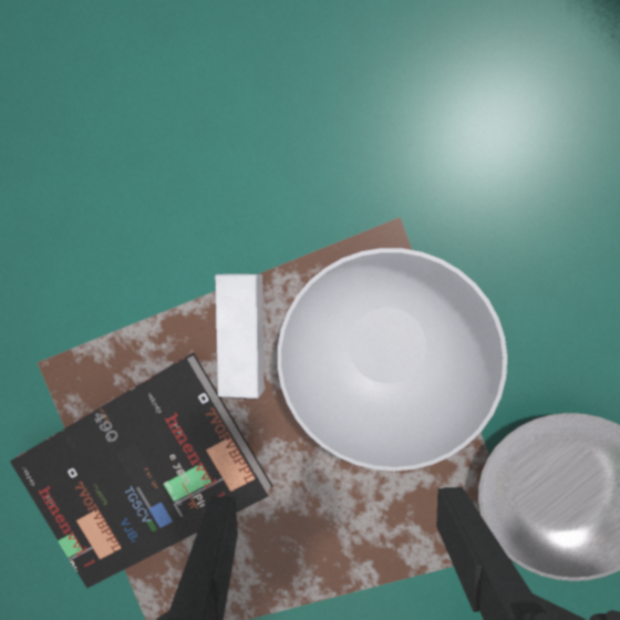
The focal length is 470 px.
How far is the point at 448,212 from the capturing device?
0.419 meters

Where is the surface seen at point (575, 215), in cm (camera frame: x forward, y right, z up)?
(40.5, 22.6, 8.1)

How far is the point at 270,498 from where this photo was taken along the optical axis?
18.67 inches

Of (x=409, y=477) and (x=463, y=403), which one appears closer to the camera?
(x=463, y=403)

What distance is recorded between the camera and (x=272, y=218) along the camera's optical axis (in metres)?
0.443

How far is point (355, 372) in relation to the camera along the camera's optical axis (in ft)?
1.451

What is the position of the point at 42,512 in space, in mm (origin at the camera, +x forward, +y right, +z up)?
(491, -277, -209)

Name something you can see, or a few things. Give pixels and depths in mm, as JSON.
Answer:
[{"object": "bowl", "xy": [392, 359], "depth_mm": 437}, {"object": "block", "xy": [239, 336], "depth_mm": 433}, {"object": "book", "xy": [141, 472], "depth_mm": 469}]

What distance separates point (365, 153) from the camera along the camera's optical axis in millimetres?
424

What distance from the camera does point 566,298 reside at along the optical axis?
413mm

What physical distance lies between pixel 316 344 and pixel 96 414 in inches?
9.12

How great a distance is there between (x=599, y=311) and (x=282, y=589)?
0.404 metres

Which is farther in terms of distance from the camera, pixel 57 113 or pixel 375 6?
pixel 57 113

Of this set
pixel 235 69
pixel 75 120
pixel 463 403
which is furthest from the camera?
pixel 75 120

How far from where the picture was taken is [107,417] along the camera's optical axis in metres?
0.467

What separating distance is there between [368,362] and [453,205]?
160 millimetres

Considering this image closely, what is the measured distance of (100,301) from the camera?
1.568ft

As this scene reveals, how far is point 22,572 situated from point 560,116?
71.1cm
